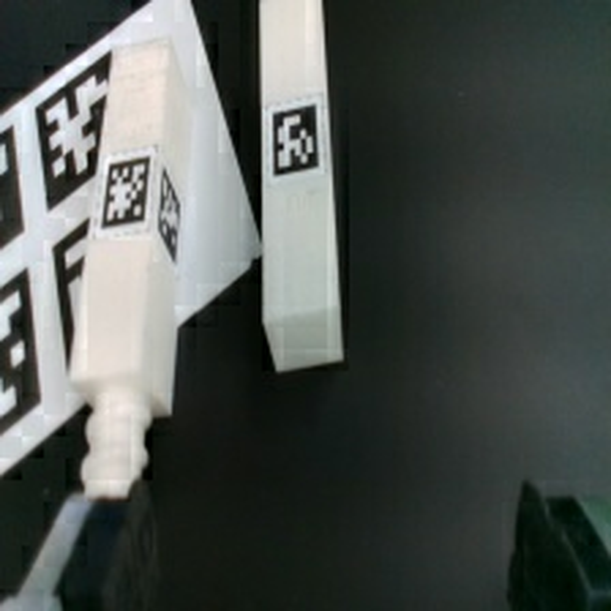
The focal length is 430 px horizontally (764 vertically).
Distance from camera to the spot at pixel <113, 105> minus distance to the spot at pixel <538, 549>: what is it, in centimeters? Something like 13.0 centimeters.
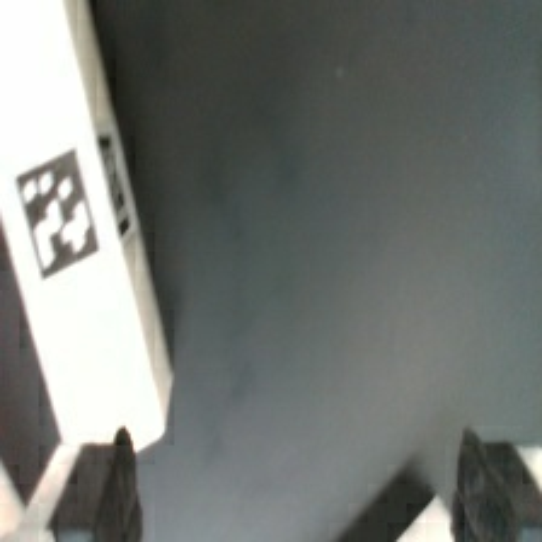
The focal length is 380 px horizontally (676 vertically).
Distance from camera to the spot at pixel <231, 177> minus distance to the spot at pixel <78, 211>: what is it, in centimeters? Something like 3.5 centimeters.
